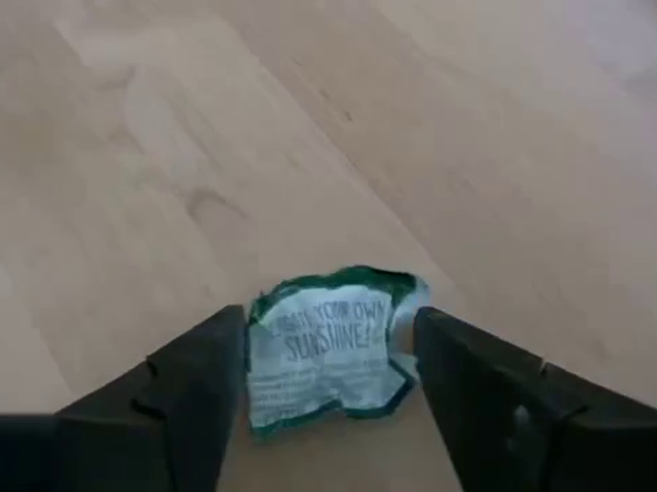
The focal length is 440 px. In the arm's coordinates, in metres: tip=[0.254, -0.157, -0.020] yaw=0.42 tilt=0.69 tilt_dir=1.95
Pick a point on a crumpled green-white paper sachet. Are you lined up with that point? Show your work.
Crumpled green-white paper sachet: pixel (330, 347)
Where the gripper would land if it went straight down: (325, 323)
Gap right in the image ≈ -0.001 m
Gap up in the image ≈ -0.007 m
Image right, in the arm's axes = (cos(yaw), sin(yaw)) = (cos(0.42), sin(0.42)) = (0.913, 0.408)
Image up, in the arm's axes = (-sin(yaw), cos(yaw)) = (-0.408, 0.913)
Move = gap right · image right + gap up · image up = -0.001 · (0.913, 0.408) + (-0.007) · (-0.408, 0.913) = (0.002, -0.007) m
Goal = tip + move = (0.254, -0.157) + (0.002, -0.007) = (0.256, -0.164) m
Length of the move = √(0.002² + (-0.007)²) = 0.007 m
Lined up (within 0.02 m)? 0.007 < 0.02, so yes
